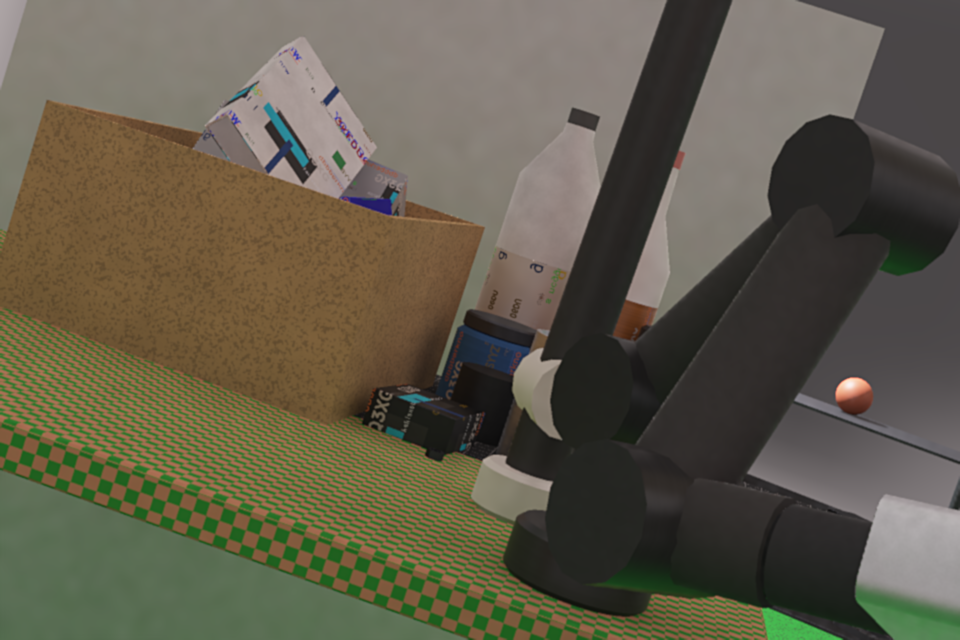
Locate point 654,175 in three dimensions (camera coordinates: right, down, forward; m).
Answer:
(0.121, -0.100, 1.152)

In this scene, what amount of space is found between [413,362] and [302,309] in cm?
27.0

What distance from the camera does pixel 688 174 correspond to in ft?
6.556

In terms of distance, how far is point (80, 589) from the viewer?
2122 millimetres

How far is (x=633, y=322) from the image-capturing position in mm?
1598

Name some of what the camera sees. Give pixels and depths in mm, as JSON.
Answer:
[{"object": "box", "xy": [422, 418], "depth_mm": 1337}]

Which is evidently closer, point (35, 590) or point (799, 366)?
point (799, 366)

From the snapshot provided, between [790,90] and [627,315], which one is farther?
[790,90]

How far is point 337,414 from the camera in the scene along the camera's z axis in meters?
1.322

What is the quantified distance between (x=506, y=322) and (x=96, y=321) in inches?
16.44

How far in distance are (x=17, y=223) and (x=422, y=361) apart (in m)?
0.424

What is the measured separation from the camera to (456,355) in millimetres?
1570

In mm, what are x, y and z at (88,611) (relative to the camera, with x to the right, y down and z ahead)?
(-499, 372, 2122)

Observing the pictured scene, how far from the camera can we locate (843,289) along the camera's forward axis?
87.5 cm

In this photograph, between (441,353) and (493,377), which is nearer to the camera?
(493,377)

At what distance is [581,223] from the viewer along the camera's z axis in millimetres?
1651

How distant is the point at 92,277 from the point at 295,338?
17.4cm

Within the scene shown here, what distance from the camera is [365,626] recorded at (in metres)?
2.079
